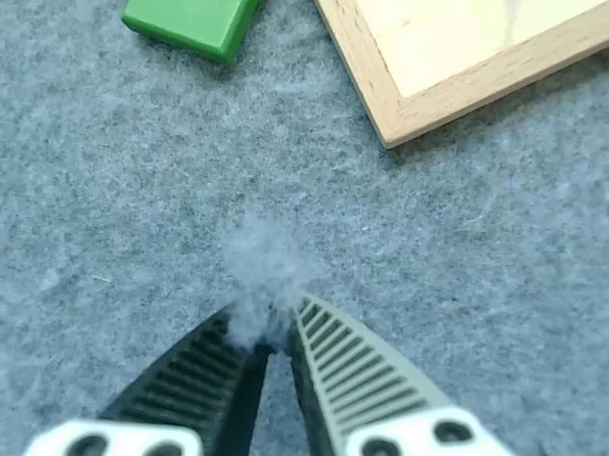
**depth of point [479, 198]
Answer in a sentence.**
It's 12.5 centimeters away.

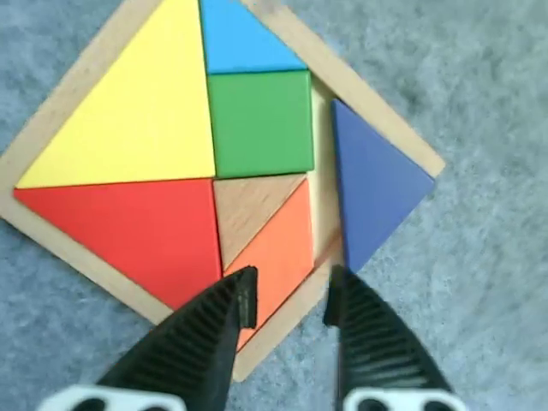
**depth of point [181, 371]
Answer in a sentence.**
It's 8.2 centimeters away.

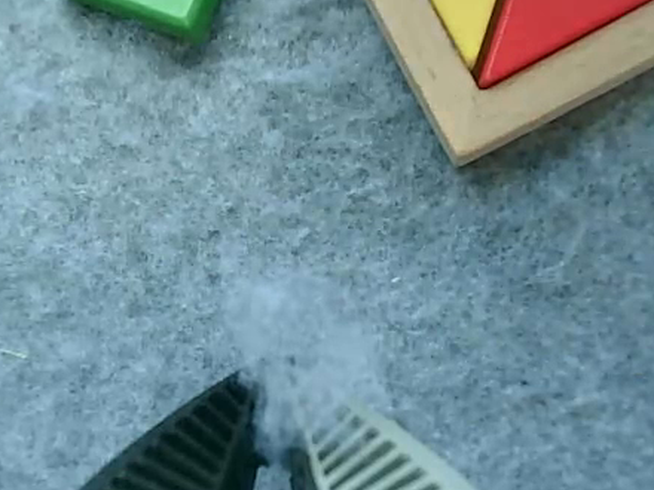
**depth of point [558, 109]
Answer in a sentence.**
It's 12.3 centimeters away.

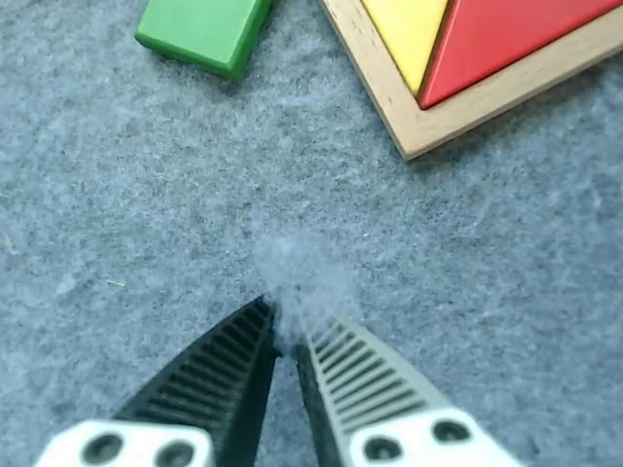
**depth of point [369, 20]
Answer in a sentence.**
It's 12.5 centimeters away.

